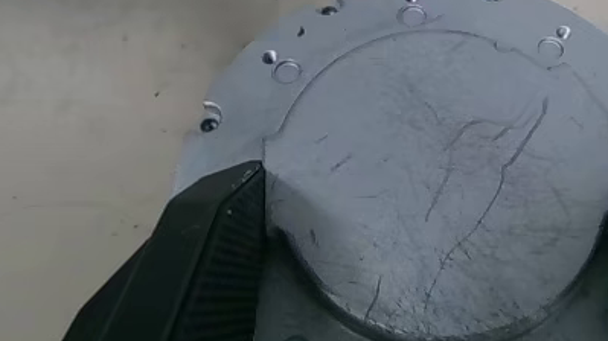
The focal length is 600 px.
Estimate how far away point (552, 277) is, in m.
0.088
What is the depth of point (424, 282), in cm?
8.8
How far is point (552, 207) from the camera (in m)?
0.093
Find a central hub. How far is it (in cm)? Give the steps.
Pixel: (442, 166)
Opposite edges: (311, 81), (573, 277)
Span in the image = √((573 − 311)² + (277 − 81)²) = 327 px
Physical span ≈ 5.3 cm
Depth = focal length × physical span ÷ span in the image = 600 × 5.3 ÷ 327 = 9.7 cm
